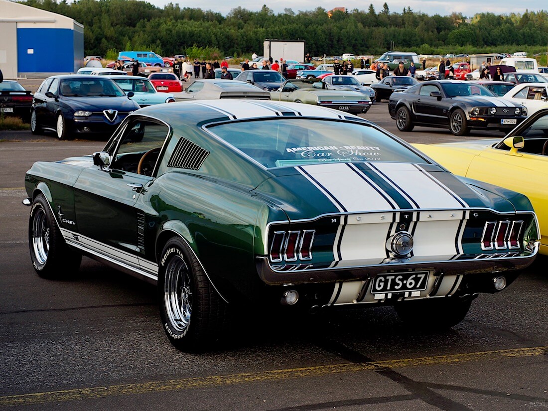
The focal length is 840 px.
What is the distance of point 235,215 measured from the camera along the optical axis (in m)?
4.55

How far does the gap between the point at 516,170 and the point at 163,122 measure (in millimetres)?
3258

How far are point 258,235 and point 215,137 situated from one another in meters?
1.13

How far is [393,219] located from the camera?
4.50 m

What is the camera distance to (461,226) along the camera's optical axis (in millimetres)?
4707

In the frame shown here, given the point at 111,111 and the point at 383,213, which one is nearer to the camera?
the point at 383,213

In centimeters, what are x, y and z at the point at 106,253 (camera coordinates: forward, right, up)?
(605, -120, -35)

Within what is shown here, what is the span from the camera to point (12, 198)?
1131cm

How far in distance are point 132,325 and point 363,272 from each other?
1.86 meters

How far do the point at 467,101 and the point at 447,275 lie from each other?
1836cm

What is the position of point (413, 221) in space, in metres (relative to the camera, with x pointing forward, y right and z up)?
(4.56, 0.76, -0.09)

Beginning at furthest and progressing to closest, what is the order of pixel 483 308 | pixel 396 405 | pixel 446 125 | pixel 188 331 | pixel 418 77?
pixel 418 77
pixel 446 125
pixel 483 308
pixel 188 331
pixel 396 405

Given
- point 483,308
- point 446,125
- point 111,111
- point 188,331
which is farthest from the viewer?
point 446,125

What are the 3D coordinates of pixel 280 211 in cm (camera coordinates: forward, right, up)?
(436, 3, -3)

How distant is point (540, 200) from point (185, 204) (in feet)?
10.8

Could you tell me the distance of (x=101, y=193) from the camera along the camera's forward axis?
603 centimetres

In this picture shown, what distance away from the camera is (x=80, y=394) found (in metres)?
4.26

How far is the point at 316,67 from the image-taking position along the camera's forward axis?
65.4 m

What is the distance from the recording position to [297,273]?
14.1 ft

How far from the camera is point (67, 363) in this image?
4770 mm

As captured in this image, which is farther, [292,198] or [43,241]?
[43,241]

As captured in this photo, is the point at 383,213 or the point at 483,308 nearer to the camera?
the point at 383,213

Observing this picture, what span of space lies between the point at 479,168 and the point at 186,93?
63.3 feet
